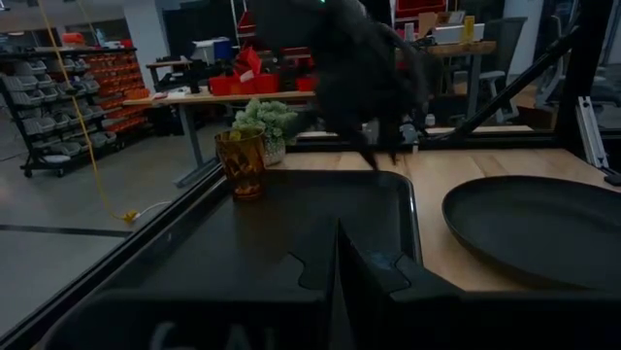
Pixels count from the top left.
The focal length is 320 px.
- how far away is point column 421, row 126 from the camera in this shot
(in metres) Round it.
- 0.77 m
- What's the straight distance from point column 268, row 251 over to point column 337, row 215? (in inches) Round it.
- 5 in
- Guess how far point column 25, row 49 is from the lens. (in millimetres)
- 3257 mm
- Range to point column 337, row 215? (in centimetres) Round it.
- 49 cm
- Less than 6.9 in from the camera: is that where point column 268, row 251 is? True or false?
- false
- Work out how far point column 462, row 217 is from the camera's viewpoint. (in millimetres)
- 443 mm
